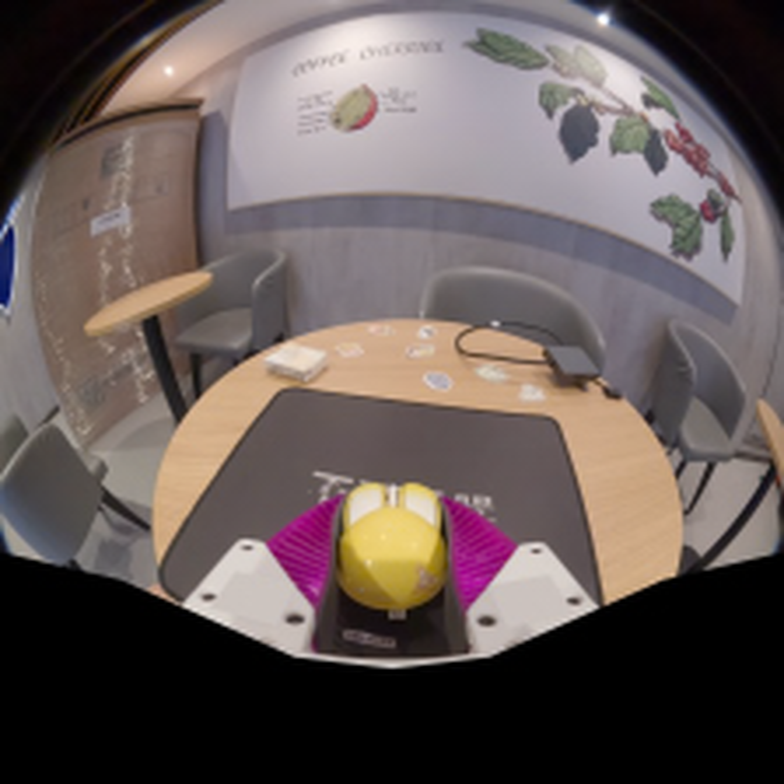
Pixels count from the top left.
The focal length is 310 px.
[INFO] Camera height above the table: 0.19 m
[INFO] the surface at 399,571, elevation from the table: 0.07 m
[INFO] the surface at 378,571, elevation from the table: 0.07 m
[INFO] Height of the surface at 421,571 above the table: 0.07 m
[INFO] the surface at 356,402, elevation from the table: 0.00 m
